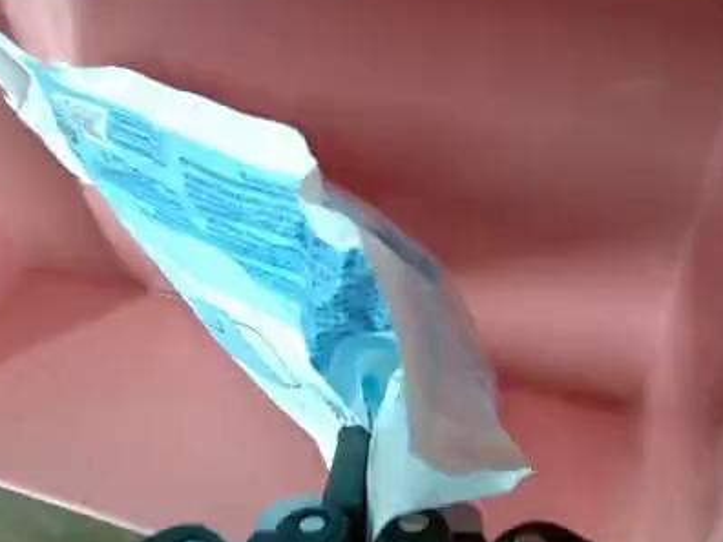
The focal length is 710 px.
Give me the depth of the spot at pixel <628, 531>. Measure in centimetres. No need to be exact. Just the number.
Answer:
25
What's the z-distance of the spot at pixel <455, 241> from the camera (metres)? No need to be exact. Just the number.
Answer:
0.25
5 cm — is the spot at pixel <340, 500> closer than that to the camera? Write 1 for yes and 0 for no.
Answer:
0
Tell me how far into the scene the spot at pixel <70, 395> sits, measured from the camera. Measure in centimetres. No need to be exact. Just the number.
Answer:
32
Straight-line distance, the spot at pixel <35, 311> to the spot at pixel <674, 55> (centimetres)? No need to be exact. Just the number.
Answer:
30
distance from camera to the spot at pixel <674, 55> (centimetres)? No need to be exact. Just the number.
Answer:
18
